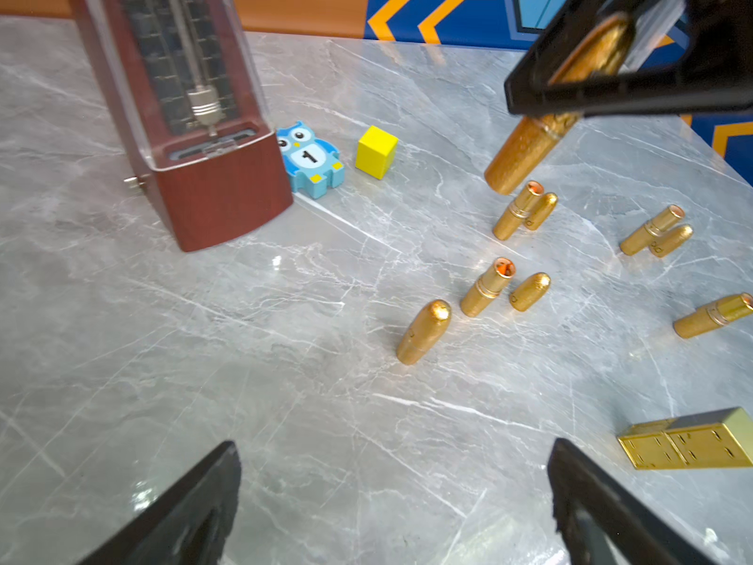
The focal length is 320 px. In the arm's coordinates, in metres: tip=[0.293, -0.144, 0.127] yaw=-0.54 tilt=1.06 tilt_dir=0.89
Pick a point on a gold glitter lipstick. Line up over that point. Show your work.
Gold glitter lipstick: at (527, 150)
Spot straight below the gripper: (350, 475)
Gap right in the image: about 0.052 m
Gap up in the image: about 0.109 m
Image right, in the arm's axes = (cos(yaw), sin(yaw)) = (cos(-0.54), sin(-0.54)) = (0.858, -0.514)
Image up, in the arm's axes = (-sin(yaw), cos(yaw)) = (0.514, 0.858)
Move = gap right * image right + gap up * image up = 0.052 * (0.858, -0.514) + 0.109 * (0.514, 0.858) = (0.101, 0.067) m
Target = tip + move = (0.293, -0.144) + (0.101, 0.067) = (0.394, -0.077) m
Length of the move = sqrt(0.101^2 + 0.067^2) = 0.121 m
Already lined up (within 0.02 m)? 0.121 >= 0.02, so no
